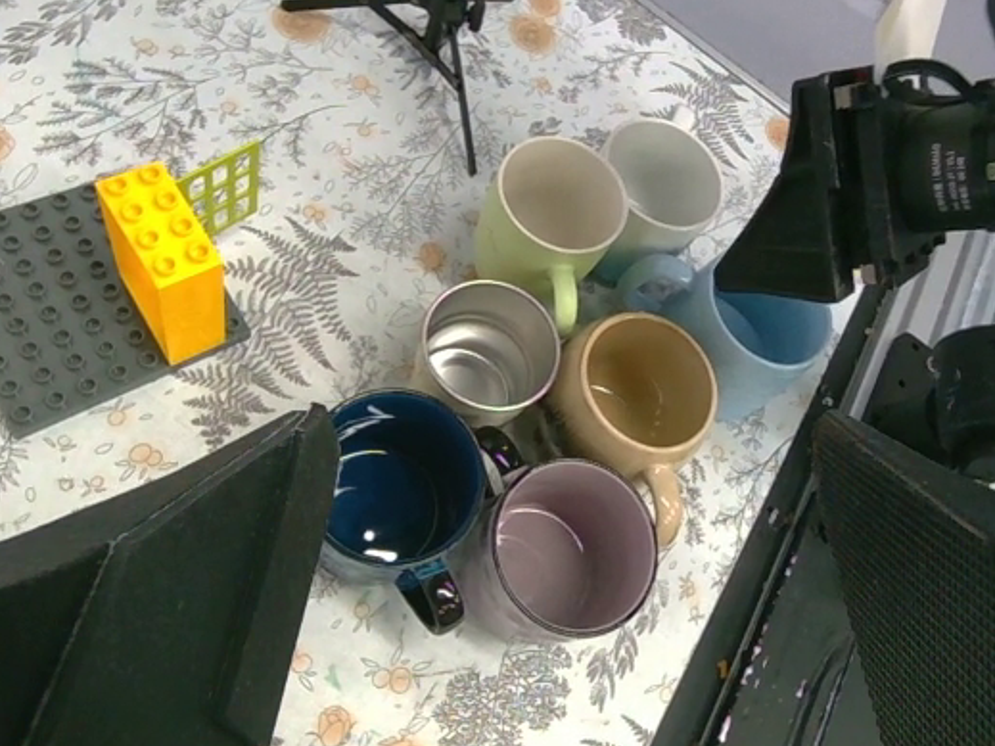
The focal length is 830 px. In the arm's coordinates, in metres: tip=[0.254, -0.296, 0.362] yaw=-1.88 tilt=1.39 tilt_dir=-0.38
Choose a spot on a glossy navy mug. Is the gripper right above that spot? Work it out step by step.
Glossy navy mug: pixel (411, 488)
Spot straight below the gripper: (350, 649)
Error right in the picture ≈ 0.021 m
Error up in the picture ≈ 0.085 m
Picture right, in the arm's axes = (cos(yaw), sin(yaw)) = (cos(-1.88), sin(-1.88)) = (-0.304, -0.953)
Picture up, in the arm's axes = (-sin(yaw), cos(yaw)) = (0.953, -0.304)
Move = error right · picture right + error up · picture up = 0.021 · (-0.304, -0.953) + 0.085 · (0.953, -0.304) = (0.075, -0.046) m
Goal = tip + move = (0.254, -0.296) + (0.075, -0.046) = (0.329, -0.342) m
Length of the move = √(0.075² + (-0.046)²) = 0.088 m
Lined up (within 0.02 m)? 0.088 ≥ 0.02, so no
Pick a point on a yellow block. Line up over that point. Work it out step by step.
Yellow block: pixel (167, 257)
Spot straight below the gripper: (350, 649)
Error right in the picture ≈ -0.116 m
Error up in the picture ≈ 0.152 m
Picture right, in the arm's axes = (cos(yaw), sin(yaw)) = (cos(-1.88), sin(-1.88)) = (-0.304, -0.953)
Picture up, in the arm's axes = (-sin(yaw), cos(yaw)) = (0.953, -0.304)
Move = error right · picture right + error up · picture up = -0.116 · (-0.304, -0.953) + 0.152 · (0.953, -0.304) = (0.180, 0.064) m
Goal = tip + move = (0.254, -0.296) + (0.180, 0.064) = (0.434, -0.232) m
Length of the move = √(0.180² + 0.064²) = 0.191 m
Lined up already (within 0.02 m)? 0.191 ≥ 0.02, so no
